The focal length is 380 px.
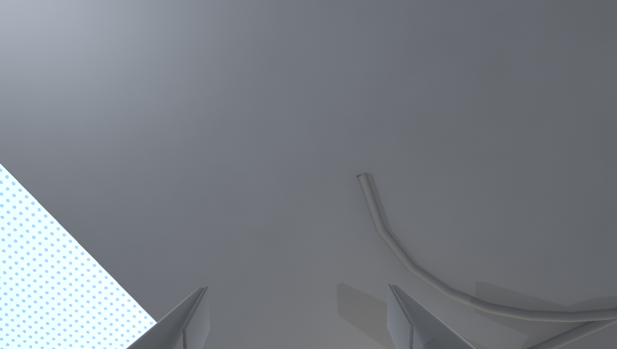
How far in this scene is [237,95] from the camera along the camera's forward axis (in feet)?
0.61

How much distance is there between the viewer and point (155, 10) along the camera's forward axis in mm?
176

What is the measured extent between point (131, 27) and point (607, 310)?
28.6 centimetres

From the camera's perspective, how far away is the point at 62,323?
106.1 centimetres

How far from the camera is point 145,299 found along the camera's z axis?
0.21 meters

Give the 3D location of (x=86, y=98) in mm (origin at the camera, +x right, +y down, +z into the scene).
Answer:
(-106, -36, 183)

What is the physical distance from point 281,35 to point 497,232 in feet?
0.49

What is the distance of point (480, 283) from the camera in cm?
20.9

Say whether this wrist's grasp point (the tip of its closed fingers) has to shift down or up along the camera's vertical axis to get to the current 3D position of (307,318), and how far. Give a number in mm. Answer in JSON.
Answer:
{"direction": "down", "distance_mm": 31}

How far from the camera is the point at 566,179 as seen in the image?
19.8cm

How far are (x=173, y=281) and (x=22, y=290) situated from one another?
1119 mm

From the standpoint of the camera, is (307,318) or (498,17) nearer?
(498,17)

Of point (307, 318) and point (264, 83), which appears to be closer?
point (264, 83)

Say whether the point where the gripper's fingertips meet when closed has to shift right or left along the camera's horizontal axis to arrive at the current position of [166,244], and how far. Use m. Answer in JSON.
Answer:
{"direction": "left", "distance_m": 0.070}

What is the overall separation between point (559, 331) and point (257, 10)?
23.7 cm

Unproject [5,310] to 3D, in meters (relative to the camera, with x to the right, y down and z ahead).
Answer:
(-0.828, 0.373, 1.049)

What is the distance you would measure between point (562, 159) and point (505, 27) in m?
0.07

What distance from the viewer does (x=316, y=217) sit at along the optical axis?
0.20 m

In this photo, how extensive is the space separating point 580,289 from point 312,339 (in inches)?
5.92

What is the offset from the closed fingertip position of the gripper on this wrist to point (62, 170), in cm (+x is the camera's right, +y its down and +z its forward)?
(-11.9, -5.0, 5.0)

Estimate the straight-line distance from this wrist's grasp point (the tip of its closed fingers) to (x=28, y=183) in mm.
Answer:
152

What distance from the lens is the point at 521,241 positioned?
20.5 cm

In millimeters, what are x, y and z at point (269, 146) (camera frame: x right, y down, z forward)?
(-19, -14, 190)

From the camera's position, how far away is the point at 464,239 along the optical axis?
0.20 m
